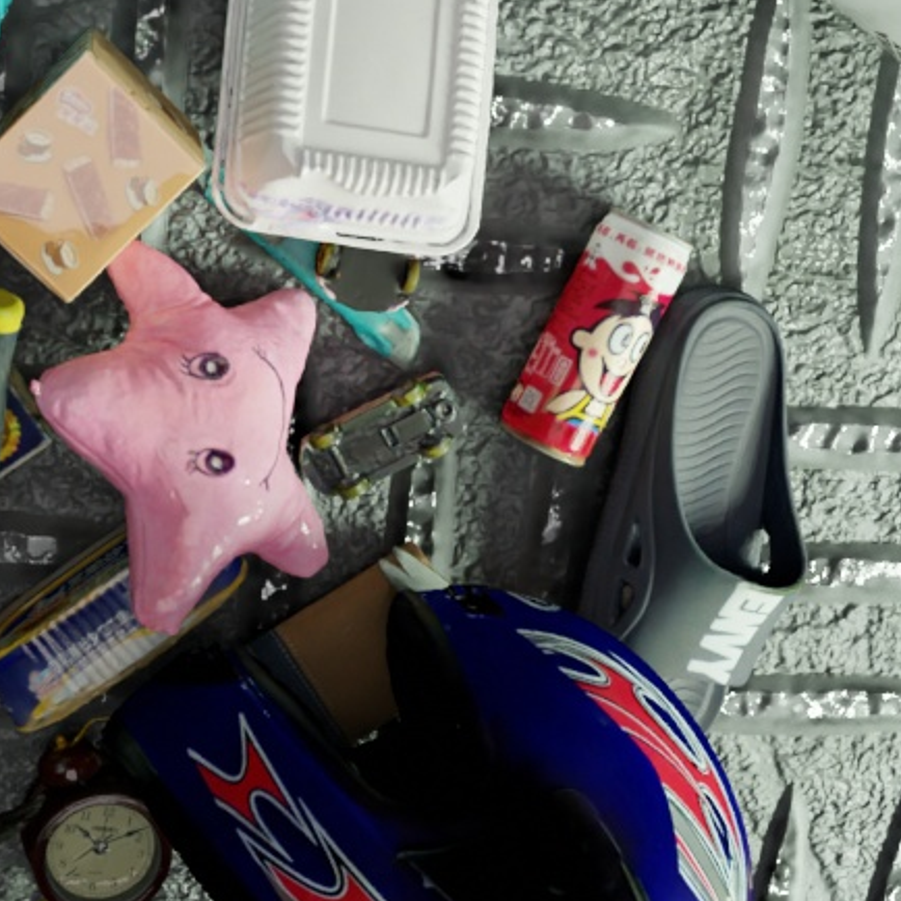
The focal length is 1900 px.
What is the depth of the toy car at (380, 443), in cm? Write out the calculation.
Opposite edges: (304, 476), (458, 399)
True size ~ 9.3 cm
Size in pixels = sqrt((458 - 304)**2 + (476 - 399)**2) = 172 px
Depth = focal length * true size / size in pixels = 1900 * 9.3 / 172 = 102.7 cm
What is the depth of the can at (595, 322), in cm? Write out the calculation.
Opposite edges: (652, 227), (538, 450)
True size ~ 13.4 cm
Size in pixels = sqrt((652 - 538)**2 + (450 - 227)**2) = 250 px
Depth = focal length * true size / size in pixels = 1900 * 13.4 / 250 = 101.8 cm
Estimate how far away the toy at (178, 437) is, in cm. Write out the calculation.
Opposite edges: (158, 250), (161, 634)
True size ~ 18.8 cm
Size in pixels = sqrt((161 - 158)**2 + (634 - 250)**2) = 384 px
Depth = focal length * true size / size in pixels = 1900 * 18.8 / 384 = 93.0 cm
